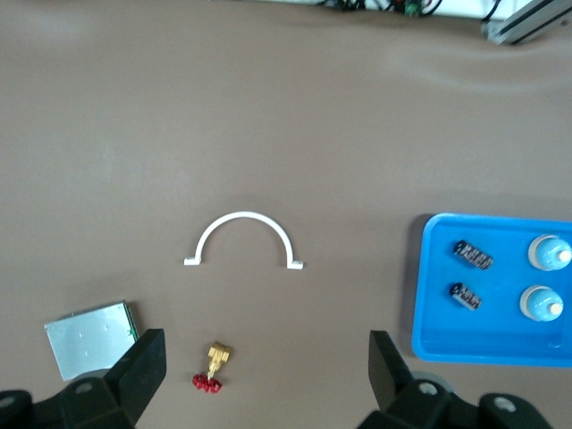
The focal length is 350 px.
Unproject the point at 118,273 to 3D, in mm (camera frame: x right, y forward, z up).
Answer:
(-292, 591, -95)

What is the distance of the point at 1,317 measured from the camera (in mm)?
582

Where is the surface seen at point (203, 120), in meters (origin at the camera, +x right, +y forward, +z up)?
(-0.144, 0.582, 0.165)

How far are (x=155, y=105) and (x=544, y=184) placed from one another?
706 millimetres

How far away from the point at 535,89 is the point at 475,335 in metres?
0.459

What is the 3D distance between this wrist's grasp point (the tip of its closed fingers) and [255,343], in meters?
0.480

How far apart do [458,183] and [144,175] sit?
54.8cm

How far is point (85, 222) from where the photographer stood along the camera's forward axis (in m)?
0.581

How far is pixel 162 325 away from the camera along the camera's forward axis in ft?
1.974

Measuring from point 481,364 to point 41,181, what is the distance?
2.771ft

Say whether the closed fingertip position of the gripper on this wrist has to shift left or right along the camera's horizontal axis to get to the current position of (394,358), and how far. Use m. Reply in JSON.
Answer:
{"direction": "right", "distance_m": 0.048}

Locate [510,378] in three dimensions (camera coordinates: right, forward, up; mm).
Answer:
(420, 649, -303)

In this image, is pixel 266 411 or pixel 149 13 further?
pixel 266 411

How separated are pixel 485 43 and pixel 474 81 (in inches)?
2.73

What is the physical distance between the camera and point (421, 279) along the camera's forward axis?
593 mm

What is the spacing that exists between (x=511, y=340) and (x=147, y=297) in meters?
0.667

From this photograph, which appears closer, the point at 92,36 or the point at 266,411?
the point at 92,36

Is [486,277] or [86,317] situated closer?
[86,317]

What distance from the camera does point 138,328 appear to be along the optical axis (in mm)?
599

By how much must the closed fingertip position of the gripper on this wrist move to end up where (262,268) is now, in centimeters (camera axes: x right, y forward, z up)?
(-3.6, 44.2, -2.5)

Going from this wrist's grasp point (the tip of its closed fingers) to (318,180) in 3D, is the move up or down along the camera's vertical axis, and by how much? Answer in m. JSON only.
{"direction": "up", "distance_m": 0.129}

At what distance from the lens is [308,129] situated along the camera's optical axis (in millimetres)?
595

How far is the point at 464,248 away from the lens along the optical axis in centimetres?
59.7

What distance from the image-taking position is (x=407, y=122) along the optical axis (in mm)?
605

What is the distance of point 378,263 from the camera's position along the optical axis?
2.030 ft
